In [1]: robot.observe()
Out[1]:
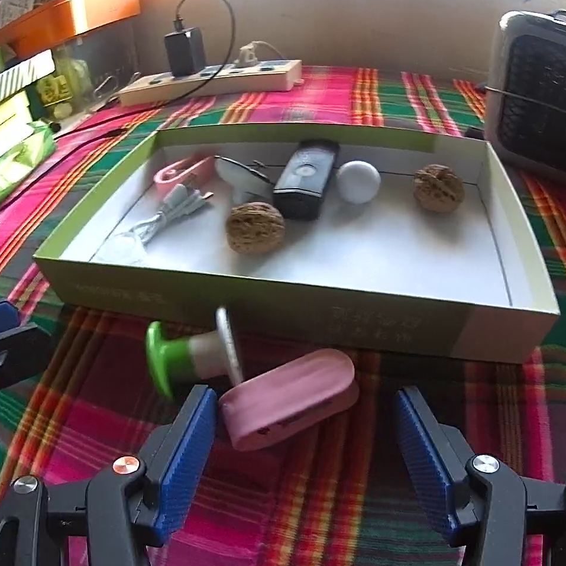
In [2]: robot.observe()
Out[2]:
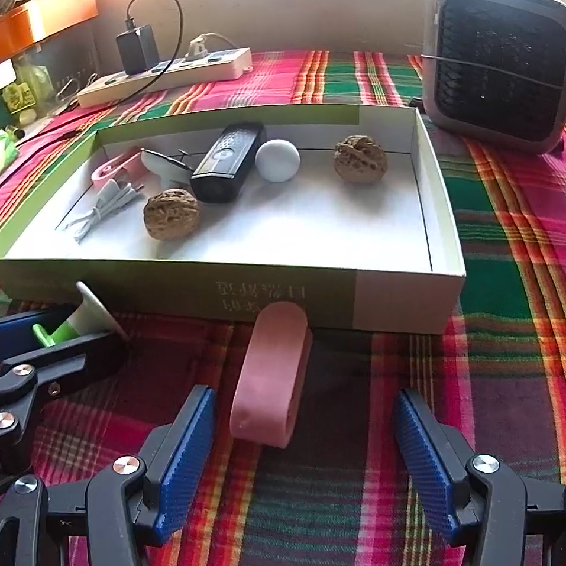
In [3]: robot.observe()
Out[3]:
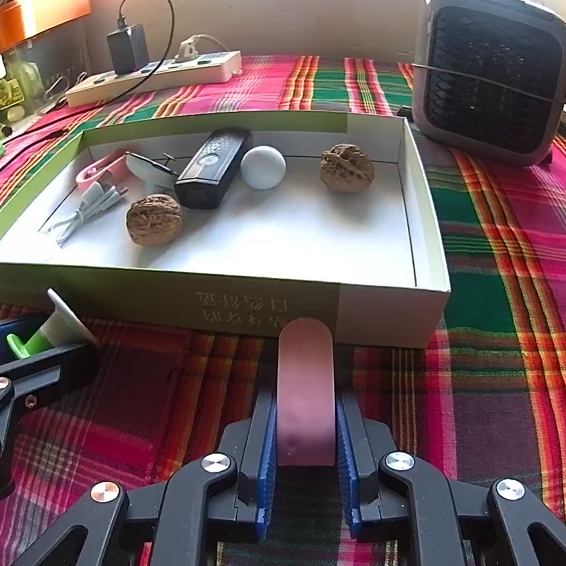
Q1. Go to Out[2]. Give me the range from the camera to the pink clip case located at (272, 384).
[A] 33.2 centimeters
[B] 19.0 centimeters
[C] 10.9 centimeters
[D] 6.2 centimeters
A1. [C] 10.9 centimeters

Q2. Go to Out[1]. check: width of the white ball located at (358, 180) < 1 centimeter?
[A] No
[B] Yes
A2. [A] No

